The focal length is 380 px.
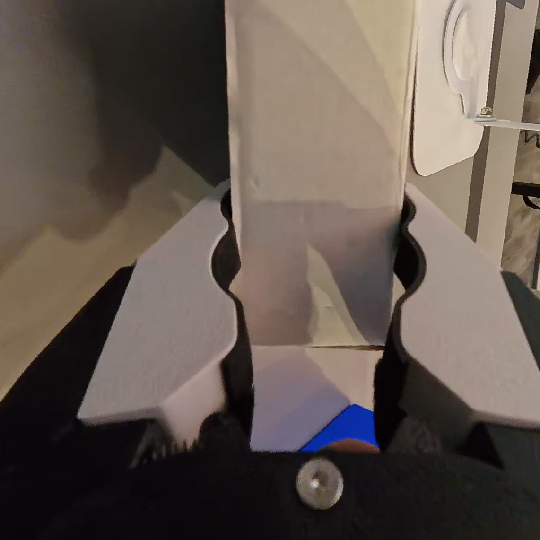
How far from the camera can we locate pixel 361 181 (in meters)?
0.107

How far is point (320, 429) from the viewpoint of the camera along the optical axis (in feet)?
1.073

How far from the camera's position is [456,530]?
1.87 inches

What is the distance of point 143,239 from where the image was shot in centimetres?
17.7

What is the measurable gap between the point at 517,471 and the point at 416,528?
0.062 ft

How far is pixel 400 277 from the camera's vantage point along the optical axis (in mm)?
105

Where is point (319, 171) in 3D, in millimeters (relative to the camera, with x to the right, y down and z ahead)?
(15, -30, 107)

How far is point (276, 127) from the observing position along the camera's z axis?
0.104 metres

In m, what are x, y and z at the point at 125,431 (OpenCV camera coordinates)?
(-0.021, 0.024, 0.067)

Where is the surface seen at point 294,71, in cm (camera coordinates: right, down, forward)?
(0.8, -5.5, 9.7)

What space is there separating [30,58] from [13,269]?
0.238 feet

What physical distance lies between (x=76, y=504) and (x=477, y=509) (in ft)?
0.171

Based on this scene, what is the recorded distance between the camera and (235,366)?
0.249ft

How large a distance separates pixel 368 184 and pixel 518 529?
8.3 cm

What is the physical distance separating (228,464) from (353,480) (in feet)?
0.056

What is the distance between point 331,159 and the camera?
105 millimetres

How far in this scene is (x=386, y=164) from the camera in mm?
105
